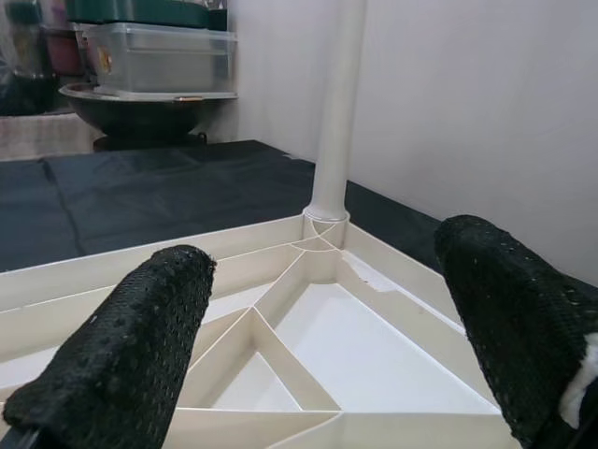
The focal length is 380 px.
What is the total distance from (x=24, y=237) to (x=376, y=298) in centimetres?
37.2

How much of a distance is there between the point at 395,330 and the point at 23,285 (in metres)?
0.296

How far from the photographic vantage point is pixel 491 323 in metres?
0.078

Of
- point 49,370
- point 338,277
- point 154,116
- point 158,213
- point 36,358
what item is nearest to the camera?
point 49,370

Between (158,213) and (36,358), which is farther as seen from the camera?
(158,213)

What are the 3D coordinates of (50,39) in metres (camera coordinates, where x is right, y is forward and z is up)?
(-0.681, 1.015, 0.499)

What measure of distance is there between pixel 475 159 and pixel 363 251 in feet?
0.776

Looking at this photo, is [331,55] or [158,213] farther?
[158,213]

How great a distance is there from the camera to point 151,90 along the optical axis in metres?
0.835

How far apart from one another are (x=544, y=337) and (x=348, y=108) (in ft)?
1.137

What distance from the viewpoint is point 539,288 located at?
0.218 feet

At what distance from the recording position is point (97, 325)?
0.063m

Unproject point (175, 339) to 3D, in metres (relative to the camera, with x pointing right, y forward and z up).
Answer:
(-0.026, 0.078, -0.024)

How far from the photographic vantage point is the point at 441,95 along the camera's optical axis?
53.5cm

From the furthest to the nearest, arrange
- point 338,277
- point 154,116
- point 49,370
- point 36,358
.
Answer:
point 154,116 > point 338,277 > point 36,358 > point 49,370

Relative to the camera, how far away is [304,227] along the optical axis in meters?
0.424

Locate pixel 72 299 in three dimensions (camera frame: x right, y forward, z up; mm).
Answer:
(-177, 289, -58)

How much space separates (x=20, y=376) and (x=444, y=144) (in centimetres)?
53.5

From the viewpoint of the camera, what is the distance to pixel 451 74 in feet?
1.701

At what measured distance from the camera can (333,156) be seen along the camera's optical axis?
401 millimetres

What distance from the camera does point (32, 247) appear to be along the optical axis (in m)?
0.381

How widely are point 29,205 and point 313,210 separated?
0.370m

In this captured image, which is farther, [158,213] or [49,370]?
[158,213]
